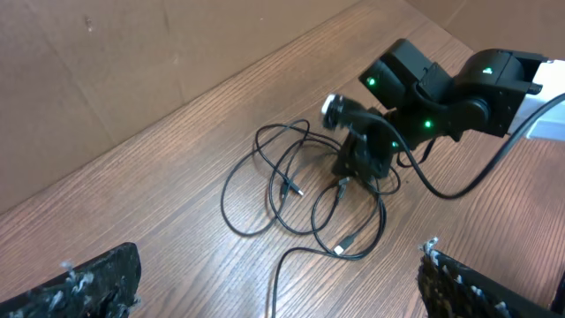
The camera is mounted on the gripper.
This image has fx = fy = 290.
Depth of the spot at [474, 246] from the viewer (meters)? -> about 0.544 m
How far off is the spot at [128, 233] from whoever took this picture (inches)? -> about 17.7 in
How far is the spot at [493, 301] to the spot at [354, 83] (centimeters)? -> about 66.1 cm
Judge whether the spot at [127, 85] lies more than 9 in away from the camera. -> yes
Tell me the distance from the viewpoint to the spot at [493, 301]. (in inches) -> about 2.5 in
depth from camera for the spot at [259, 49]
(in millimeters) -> about 625 mm
